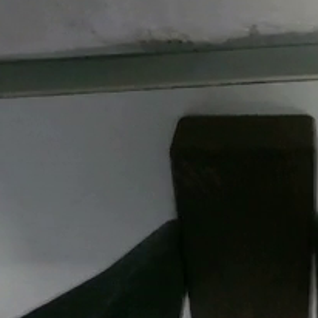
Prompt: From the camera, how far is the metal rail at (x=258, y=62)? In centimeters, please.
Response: About 12.2 cm.

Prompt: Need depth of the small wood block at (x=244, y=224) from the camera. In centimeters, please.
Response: About 13.1 cm.

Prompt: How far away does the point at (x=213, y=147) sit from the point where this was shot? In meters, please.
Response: About 0.122 m.

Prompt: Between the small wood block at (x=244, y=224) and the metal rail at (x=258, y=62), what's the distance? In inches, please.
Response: About 1.4 in.

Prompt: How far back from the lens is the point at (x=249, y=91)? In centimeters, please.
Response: About 12.6 cm.

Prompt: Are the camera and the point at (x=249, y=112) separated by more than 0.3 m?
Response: No.

